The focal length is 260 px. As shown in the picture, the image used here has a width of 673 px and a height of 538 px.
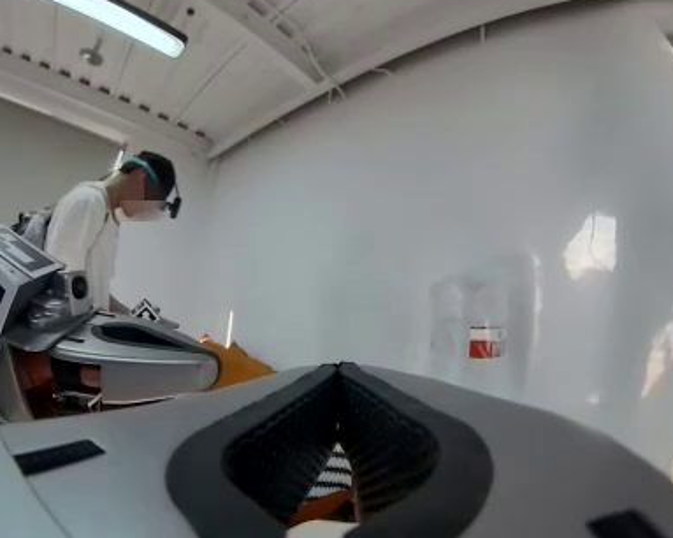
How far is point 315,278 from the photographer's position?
1.556 meters

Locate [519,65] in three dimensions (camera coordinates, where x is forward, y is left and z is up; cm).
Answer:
(91.8, -90.2, 96.0)

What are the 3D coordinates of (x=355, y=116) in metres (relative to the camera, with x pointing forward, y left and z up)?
(1.555, -0.127, 0.984)

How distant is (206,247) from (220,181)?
2.398 feet

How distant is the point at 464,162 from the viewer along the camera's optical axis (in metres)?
1.078

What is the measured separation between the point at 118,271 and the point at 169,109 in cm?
165.0

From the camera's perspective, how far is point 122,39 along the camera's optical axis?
3.960ft

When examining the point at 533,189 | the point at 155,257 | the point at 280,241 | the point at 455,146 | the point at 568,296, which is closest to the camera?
the point at 568,296

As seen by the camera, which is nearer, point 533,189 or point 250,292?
point 533,189

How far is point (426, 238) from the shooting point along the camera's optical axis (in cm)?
116.0

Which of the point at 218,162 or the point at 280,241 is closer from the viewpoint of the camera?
the point at 280,241

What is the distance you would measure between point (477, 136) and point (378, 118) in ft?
2.057

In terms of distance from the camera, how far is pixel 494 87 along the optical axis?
39.36 inches

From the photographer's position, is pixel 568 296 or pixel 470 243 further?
pixel 470 243

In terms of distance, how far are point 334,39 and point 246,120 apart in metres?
1.248

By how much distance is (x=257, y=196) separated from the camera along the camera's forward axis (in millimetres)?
2107

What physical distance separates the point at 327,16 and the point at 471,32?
871 mm

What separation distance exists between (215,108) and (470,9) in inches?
87.60

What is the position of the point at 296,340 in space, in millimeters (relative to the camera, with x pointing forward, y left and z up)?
(1581, 239, -427)

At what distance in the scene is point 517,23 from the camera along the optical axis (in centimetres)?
90.3

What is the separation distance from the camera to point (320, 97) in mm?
1823

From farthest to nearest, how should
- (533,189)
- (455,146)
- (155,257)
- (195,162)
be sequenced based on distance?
(195,162) > (155,257) > (455,146) > (533,189)

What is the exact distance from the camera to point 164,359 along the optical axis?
5.33 inches
